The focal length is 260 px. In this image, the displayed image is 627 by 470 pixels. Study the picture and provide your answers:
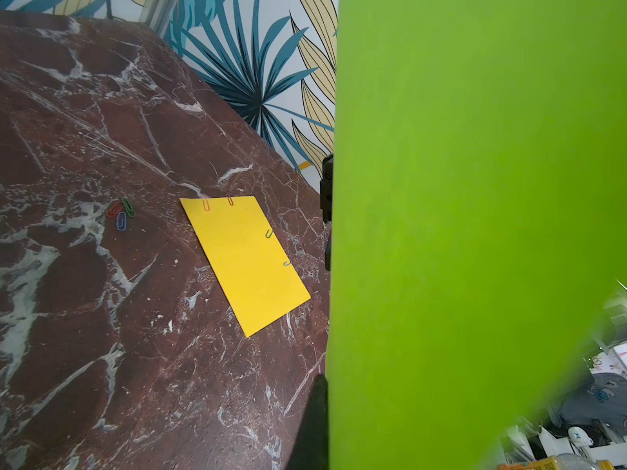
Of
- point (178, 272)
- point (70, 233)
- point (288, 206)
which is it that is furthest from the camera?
point (288, 206)

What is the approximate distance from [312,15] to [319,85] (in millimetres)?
126

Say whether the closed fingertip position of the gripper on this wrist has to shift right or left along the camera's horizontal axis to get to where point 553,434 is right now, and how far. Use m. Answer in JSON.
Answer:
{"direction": "right", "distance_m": 0.773}

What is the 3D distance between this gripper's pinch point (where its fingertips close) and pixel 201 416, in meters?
0.247

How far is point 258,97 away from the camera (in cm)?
67.1

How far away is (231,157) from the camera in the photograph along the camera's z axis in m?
0.545

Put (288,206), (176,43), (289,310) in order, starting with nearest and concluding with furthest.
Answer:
(289,310), (288,206), (176,43)

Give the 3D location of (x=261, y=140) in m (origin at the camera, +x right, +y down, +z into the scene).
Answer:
(-0.128, -0.223, 0.671)

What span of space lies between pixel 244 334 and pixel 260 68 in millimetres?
572

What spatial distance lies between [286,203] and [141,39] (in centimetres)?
42.0

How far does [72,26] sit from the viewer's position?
0.439 m

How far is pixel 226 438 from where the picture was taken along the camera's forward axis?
27.8cm

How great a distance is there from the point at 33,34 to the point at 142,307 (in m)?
0.396

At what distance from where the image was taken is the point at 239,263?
412 millimetres

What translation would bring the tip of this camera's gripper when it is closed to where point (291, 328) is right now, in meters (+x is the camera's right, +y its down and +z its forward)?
(-0.039, 0.086, 0.320)

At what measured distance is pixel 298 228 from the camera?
57.5cm

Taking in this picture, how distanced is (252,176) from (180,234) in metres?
0.229

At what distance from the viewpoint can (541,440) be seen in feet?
2.668

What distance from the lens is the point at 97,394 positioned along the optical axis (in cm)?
23.4

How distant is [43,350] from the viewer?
227 millimetres

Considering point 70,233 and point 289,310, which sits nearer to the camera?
point 70,233

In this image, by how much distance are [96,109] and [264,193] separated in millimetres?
278

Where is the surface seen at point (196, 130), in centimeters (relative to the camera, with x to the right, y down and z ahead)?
(-22.2, -18.8, 51.5)

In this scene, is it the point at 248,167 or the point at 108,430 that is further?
the point at 248,167

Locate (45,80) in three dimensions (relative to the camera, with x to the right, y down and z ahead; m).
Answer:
(-0.343, -0.186, 0.356)

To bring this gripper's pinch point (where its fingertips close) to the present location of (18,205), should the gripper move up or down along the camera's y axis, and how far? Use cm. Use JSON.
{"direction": "up", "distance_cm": 7.6}

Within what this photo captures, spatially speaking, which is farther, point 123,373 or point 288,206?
point 288,206
